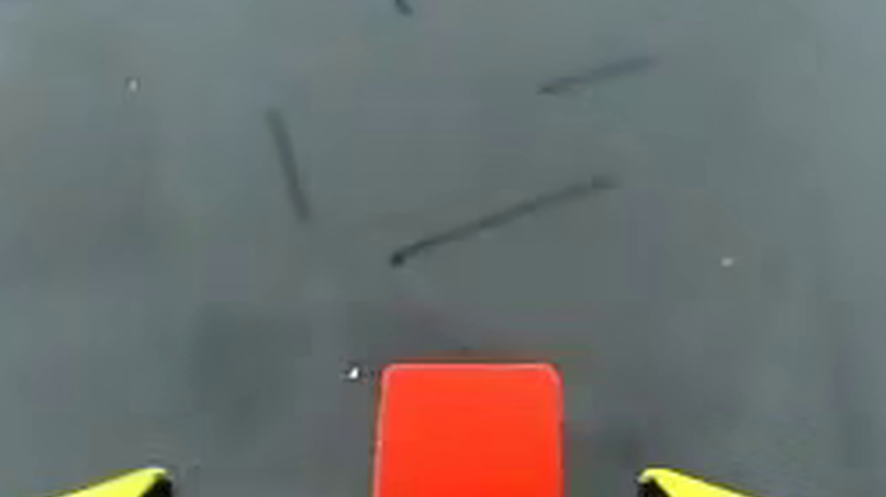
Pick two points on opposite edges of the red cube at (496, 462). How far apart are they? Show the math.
Real size ≈ 3.0 cm
Endpoints: (376, 462), (562, 462)
Size in pixels = 562 - 376 = 186 px
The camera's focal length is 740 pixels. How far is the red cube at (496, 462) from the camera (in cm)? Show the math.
Distance from the camera = focal length · real size / size in pixels = 740 · 3.0 / 186 = 11.9 cm
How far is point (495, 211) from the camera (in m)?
0.17
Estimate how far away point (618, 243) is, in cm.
16.7
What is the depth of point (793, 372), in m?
0.15
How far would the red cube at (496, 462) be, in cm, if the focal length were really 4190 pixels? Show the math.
Distance from the camera = focal length · real size / size in pixels = 4190 · 3.0 / 186 = 67.6 cm
